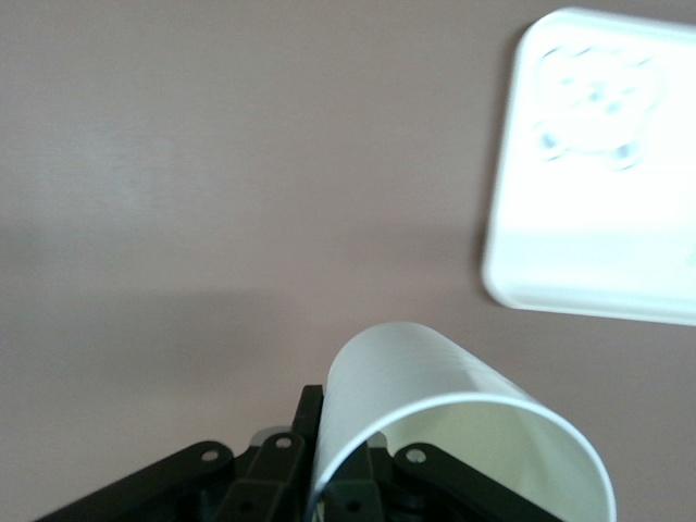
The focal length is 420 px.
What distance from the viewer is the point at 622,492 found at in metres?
0.377

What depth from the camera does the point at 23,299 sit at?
1.039 ft

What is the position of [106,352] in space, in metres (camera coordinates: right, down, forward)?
(-0.192, 0.068, 0.327)

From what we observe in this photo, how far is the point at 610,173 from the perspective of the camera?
332 millimetres

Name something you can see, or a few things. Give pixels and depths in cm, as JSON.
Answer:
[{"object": "cream bear tray", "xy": [593, 218], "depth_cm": 33.7}]

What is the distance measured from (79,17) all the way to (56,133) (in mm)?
82

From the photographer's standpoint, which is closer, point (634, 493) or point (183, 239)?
point (183, 239)

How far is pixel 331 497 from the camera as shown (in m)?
0.091

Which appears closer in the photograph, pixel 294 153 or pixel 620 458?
pixel 294 153

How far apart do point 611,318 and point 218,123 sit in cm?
35.3

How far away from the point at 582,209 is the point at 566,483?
26.2cm

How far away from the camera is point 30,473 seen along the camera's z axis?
1.103 ft

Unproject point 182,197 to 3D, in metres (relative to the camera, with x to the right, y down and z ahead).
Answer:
(-0.127, -0.051, 0.314)

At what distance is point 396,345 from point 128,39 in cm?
29.3

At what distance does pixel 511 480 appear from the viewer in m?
0.148

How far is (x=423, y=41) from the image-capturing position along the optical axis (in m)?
0.310

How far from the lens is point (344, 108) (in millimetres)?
313

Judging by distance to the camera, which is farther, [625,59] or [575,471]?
[625,59]
